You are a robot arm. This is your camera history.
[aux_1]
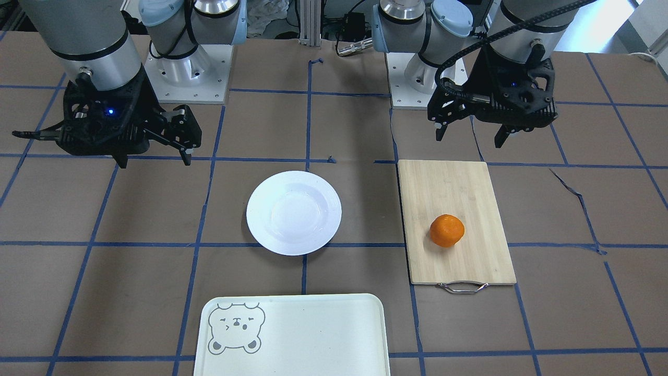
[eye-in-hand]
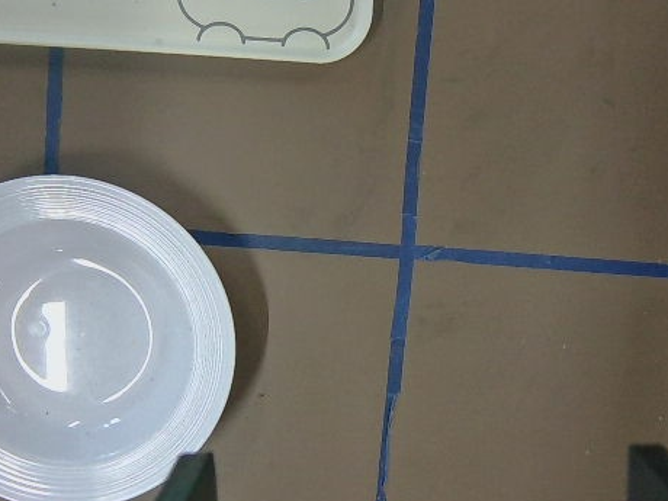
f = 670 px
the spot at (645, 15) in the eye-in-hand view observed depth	439 millimeters
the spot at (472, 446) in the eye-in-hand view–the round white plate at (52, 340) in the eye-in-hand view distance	305 millimeters
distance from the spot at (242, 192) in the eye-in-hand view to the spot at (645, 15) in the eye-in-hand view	302 millimeters
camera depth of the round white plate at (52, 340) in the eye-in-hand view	480 millimeters
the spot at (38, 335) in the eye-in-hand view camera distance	479 millimeters
